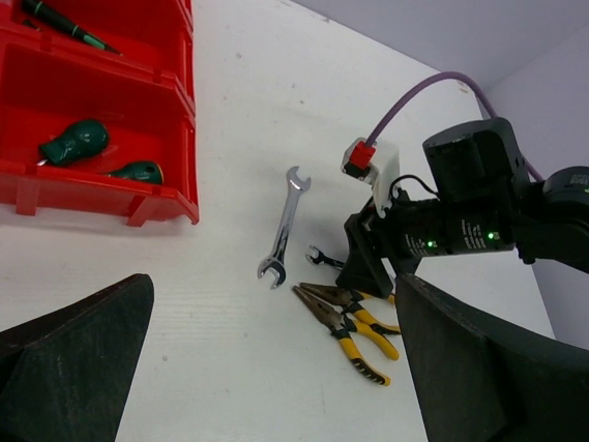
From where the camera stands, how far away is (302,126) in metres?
0.568

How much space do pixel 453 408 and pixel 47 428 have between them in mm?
93

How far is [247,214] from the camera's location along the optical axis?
0.463m

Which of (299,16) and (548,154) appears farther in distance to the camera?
(548,154)

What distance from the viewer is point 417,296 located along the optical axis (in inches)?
4.91

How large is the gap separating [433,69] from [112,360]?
2.931ft

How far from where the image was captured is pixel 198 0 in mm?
546

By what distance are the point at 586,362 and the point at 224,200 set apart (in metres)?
0.410

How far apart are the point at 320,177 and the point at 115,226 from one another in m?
0.277

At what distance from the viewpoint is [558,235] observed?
304mm

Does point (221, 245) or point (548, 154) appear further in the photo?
point (548, 154)

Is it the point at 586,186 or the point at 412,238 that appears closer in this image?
the point at 586,186

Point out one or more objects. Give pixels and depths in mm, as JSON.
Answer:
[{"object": "slim green screwdriver", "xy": [64, 22], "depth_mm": 407}]

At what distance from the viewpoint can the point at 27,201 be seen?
31.1cm

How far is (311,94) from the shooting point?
1.982ft

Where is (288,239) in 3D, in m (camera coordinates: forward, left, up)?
(0.482, 0.008, -0.022)

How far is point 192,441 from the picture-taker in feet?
1.129

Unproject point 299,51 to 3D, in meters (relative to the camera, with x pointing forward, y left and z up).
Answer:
(0.629, -0.008, 0.260)
